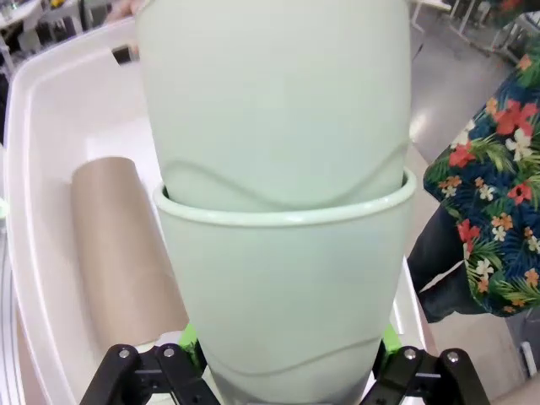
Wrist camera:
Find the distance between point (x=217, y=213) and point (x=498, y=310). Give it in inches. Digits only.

25

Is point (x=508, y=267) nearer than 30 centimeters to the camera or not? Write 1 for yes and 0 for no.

0

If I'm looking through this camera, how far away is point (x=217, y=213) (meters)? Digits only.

0.06

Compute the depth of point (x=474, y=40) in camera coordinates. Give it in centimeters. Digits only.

323

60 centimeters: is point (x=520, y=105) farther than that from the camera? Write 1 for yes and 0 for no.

0

